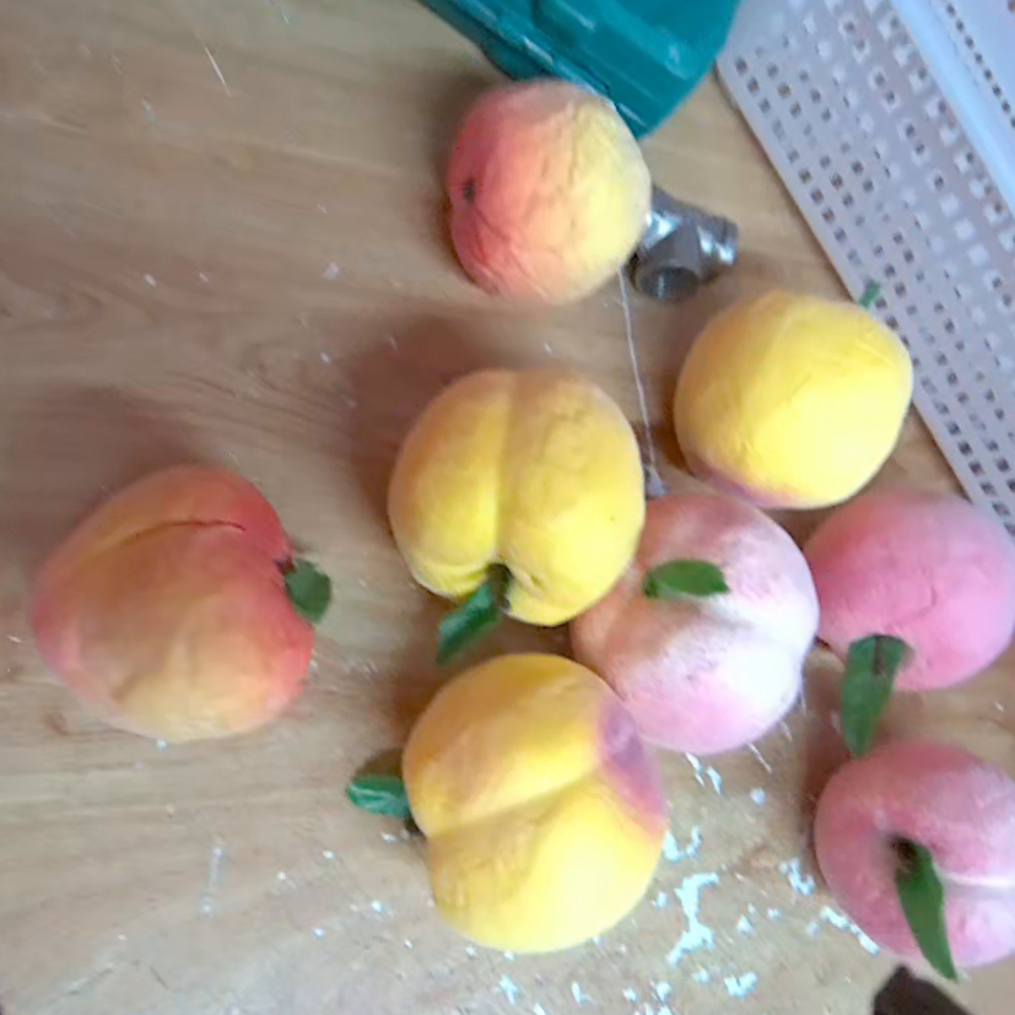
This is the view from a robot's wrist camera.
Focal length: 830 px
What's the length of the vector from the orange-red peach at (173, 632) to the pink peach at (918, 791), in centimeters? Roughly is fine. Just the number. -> 26
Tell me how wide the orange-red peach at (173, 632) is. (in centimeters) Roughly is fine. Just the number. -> 7
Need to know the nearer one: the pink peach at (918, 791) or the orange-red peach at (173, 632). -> orange-red peach
